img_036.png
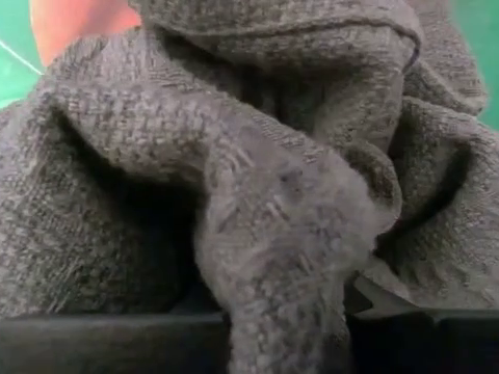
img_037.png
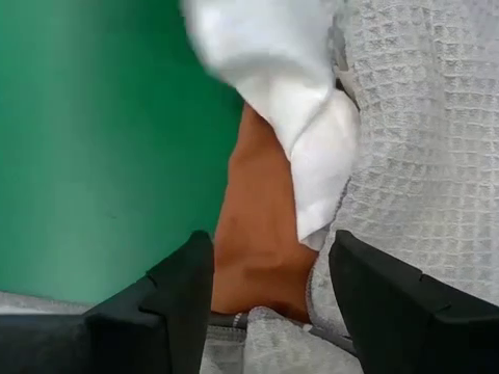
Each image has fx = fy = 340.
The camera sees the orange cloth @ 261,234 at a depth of 0.18 metres.
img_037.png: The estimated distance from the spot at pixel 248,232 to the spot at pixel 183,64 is 0.14 metres.
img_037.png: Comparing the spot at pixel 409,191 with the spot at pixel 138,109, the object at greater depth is the spot at pixel 138,109.
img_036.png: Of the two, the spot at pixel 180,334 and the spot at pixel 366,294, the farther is the spot at pixel 366,294.
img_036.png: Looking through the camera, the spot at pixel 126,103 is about 0.06 metres away.
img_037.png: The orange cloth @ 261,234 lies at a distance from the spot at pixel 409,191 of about 0.08 metres.
